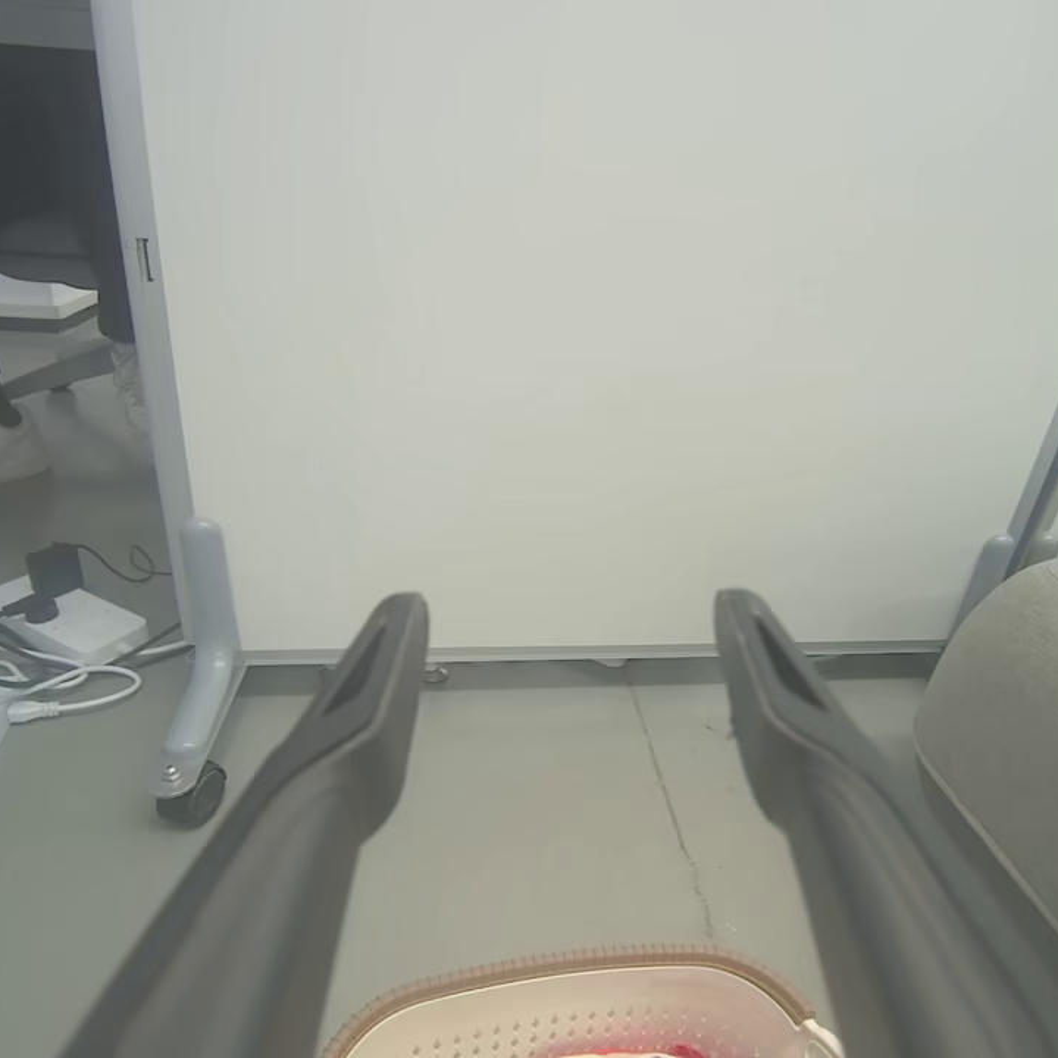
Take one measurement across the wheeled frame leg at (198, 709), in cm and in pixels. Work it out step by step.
Real size ≈ 26.7 cm
Edge pixels: (184, 824), (220, 533)
Apparent size = √((220 − 184)² + (824 − 533)²) = 293 px
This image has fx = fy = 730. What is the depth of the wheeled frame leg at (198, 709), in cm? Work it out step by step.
Depth = focal length × real size ÷ apparent size = 730 × 26.7 ÷ 293 = 66.5 cm
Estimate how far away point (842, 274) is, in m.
0.70
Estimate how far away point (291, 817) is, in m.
0.07
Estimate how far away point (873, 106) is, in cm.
63.2
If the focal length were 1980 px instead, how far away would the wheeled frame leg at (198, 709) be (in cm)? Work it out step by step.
Depth = focal length × real size ÷ apparent size = 1980 × 26.7 ÷ 293 = 180.4 cm
